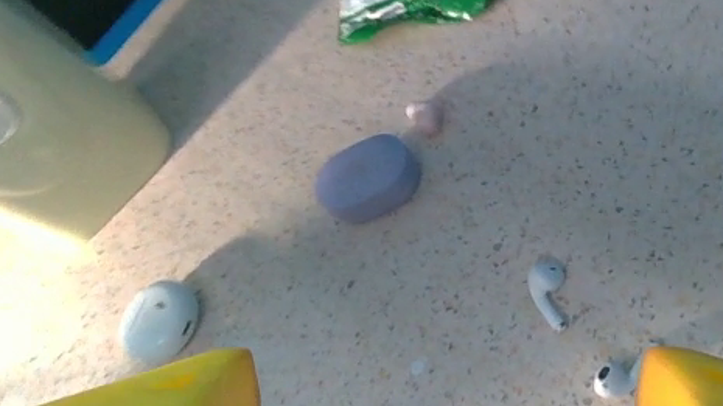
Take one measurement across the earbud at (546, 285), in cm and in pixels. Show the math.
Real span ≈ 3.0 cm
Endpoints: (545, 257), (549, 324)
Apparent span = sqrt((549 - 545)^2 + (324 - 257)^2) = 67 px
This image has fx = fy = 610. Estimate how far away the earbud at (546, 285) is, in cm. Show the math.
Distance = focal length * real span / apparent span = 610 * 3.0 / 67 = 27.3 cm
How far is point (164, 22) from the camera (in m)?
0.574
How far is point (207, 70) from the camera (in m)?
0.501
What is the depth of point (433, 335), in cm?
30.1
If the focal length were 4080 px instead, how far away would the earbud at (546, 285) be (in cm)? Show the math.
Distance = focal length * real span / apparent span = 4080 * 3.0 / 67 = 182.7 cm
